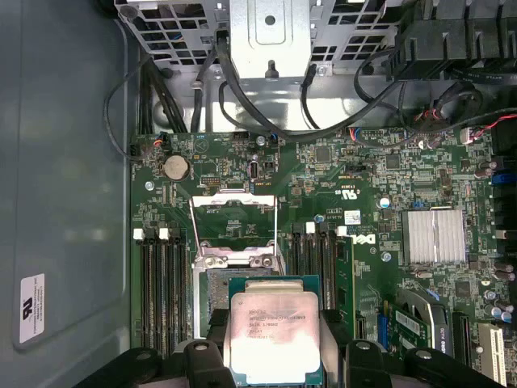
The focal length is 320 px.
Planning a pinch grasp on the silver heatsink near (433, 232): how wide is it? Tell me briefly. It's about 1.8 in across.
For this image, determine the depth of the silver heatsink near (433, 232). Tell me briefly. 9.8 in.
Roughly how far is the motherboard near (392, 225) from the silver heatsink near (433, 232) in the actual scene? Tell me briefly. ~1.2 in
